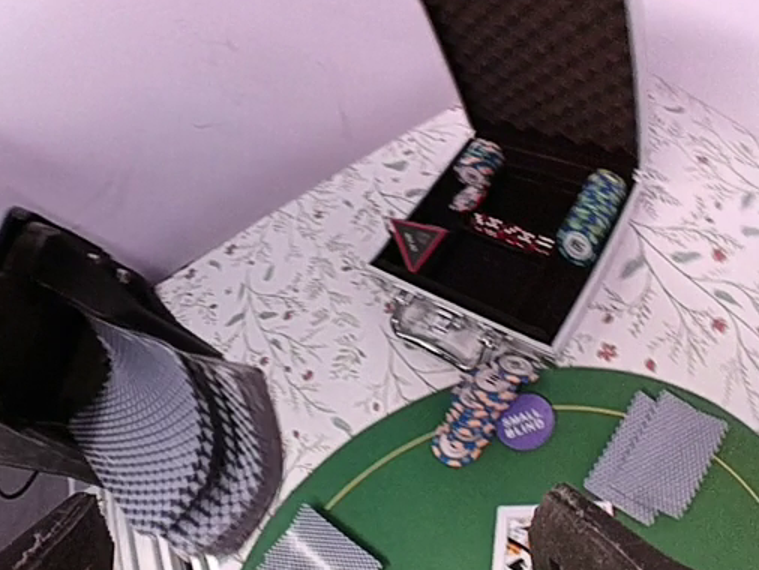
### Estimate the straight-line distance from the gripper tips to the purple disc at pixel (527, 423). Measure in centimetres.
Approx. 31.8cm.

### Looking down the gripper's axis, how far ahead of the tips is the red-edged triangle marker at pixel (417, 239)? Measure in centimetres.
Approx. 39.4cm.

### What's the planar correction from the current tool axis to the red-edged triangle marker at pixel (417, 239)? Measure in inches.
Right by 4.0in / down by 4.0in.

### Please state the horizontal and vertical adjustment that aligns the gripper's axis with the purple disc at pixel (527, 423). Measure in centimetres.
Right by 16.3cm / down by 17.7cm.

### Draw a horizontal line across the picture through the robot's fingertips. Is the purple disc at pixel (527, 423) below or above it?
Above.

